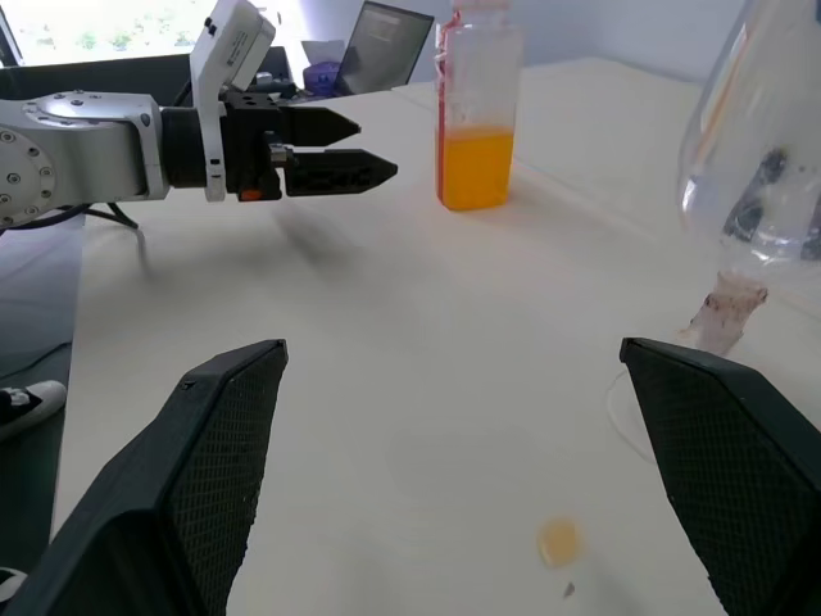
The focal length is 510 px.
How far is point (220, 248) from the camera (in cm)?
37.1
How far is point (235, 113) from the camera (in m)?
0.297
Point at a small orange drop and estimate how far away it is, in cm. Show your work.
Location: (559, 540)
Edge pixels: (559, 519), (559, 566)
Size in pixels = 566 − 519 = 47 px
True size ≈ 1.7 cm
Distance = focal length × true size / size in pixels = 510 × 1.7 / 47 = 18.4 cm
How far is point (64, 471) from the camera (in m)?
0.223
